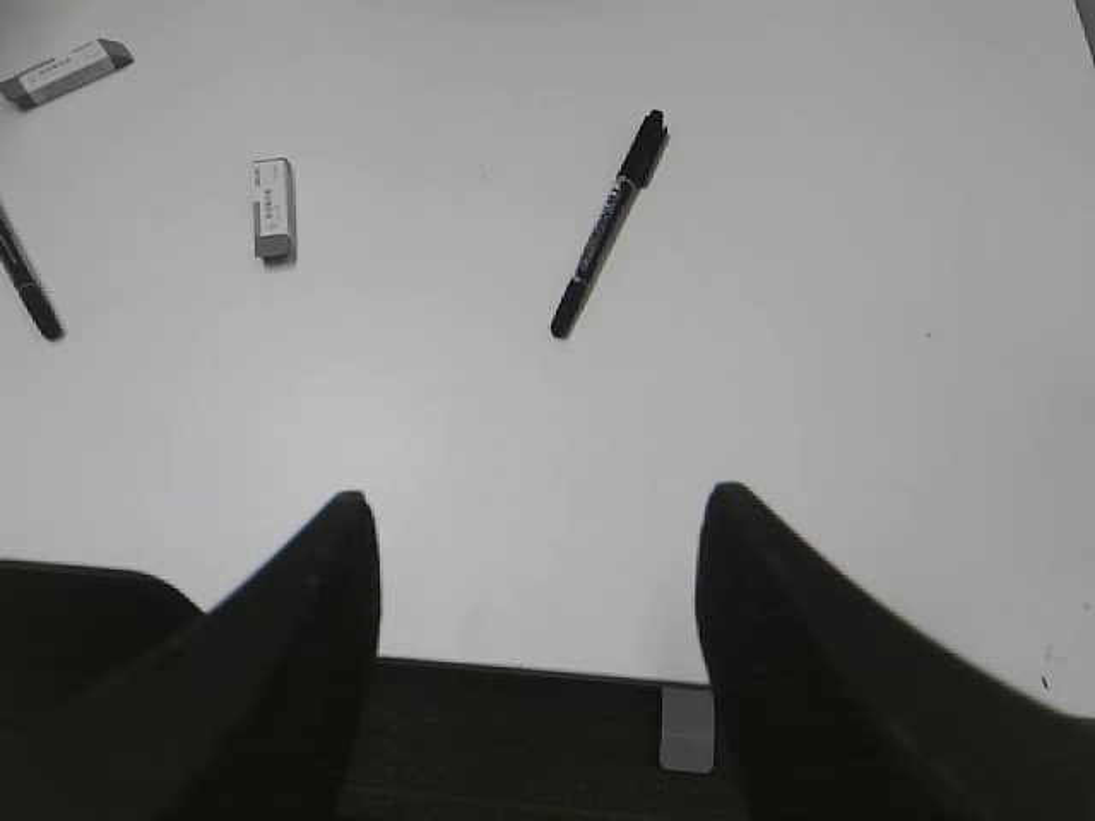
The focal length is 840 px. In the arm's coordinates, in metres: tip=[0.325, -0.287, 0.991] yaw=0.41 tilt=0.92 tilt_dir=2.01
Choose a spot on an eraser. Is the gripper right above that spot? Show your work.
Eraser: at (272, 209)
Where the gripper would land: (557, 793)
Gap right in the image ≈ -0.125 m
Gap up in the image ≈ 0.219 m
Image right, in the arm's axes = (cos(yaw), sin(yaw)) = (cos(0.41), sin(0.41)) = (0.917, 0.399)
Image up, in the arm's axes = (-sin(yaw), cos(yaw)) = (-0.399, 0.917)
Move = gap right × image right + gap up × image up = -0.125 × (0.917, 0.399) + 0.219 × (-0.399, 0.917) = (-0.202, 0.151) m
Goal = tip + move = (0.325, -0.287) + (-0.202, 0.151) = (0.123, -0.136) m
Distance to move = √((-0.202)² + 0.151²) = 0.252 m
Lined up (within 0.02 m)? 0.252 ≥ 0.02, so no
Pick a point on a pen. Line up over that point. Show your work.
Pen: at (611, 223)
Where the gripper would land: (557, 793)
Gap right in the image ≈ 0.031 m
Gap up in the image ≈ 0.211 m
Image right, in the arm's axes = (cos(yaw), sin(yaw)) = (cos(0.41), sin(0.41)) = (0.917, 0.399)
Image up, in the arm's axes = (-sin(yaw), cos(yaw)) = (-0.399, 0.917)
Move = gap right × image right + gap up × image up = 0.031 × (0.917, 0.399) + 0.211 × (-0.399, 0.917) = (-0.056, 0.206) m
Goal = tip + move = (0.325, -0.287) + (-0.056, 0.206) = (0.269, -0.081) m
Distance to move = √((-0.056)² + 0.206²) = 0.213 m
Lined up before the move (within 0.02 m)? 0.213 ≥ 0.02, so no
